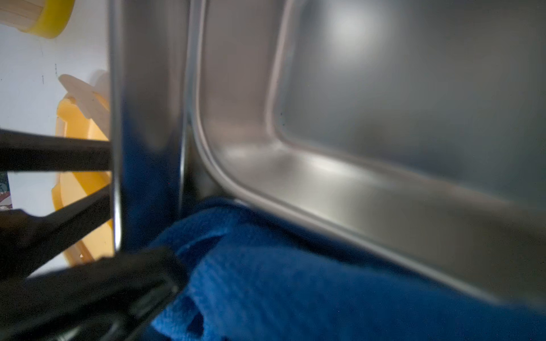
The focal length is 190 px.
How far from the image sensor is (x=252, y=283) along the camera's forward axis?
0.144ft

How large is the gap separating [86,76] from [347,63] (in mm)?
238

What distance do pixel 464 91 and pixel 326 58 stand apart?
0.049 m

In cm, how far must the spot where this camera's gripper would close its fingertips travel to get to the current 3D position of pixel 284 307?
6.1

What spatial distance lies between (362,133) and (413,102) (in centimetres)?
2.0

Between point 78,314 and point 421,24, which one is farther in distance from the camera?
point 421,24

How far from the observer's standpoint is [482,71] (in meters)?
0.063

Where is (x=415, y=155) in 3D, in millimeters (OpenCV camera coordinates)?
(55, -5, 74)

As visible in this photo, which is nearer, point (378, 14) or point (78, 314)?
point (78, 314)

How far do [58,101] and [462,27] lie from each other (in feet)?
1.133

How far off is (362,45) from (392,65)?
0.54 inches

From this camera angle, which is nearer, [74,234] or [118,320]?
[118,320]

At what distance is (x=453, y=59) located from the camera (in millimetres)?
66

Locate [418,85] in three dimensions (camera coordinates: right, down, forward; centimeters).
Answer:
(5.4, -2.9, 7.1)

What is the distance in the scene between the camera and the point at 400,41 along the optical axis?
0.071m

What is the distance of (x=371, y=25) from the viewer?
0.241ft

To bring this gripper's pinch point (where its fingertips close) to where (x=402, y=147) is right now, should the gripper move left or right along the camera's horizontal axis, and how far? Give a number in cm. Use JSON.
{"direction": "right", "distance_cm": 5.0}

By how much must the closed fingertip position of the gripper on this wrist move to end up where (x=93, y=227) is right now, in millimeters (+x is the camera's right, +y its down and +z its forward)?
(-76, -28, -15)

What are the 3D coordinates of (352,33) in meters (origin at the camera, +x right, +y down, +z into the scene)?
(0.031, -0.050, 0.076)

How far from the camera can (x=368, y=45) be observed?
0.245 ft

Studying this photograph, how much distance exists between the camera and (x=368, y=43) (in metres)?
0.075

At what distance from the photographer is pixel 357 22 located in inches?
2.95

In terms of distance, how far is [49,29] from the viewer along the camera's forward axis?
0.184 metres

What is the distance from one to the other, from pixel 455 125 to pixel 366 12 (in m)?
0.051
